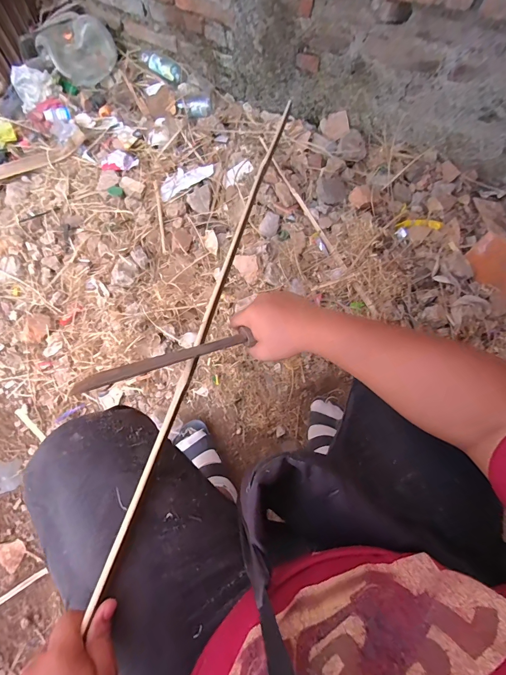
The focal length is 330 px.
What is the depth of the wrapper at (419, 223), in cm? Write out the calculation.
Endpoints: (398, 223), (443, 225)
Real size ≈ 13.1 cm
Size in pixels = sqrt((443 - 398)^2 + (225 - 223)^2) = 45 px
Depth = focal length * real size / size in pixels = 330 * 13.1 / 45 = 96.1 cm
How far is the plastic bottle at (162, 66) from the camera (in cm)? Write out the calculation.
Endpoints: (142, 52), (183, 80)
Real size ≈ 17.1 cm
Size in pixels = sqrt((183 - 142)^2 + (80 - 52)^2) = 50 px
Depth = focal length * real size / size in pixels = 330 * 17.1 / 50 = 112.9 cm
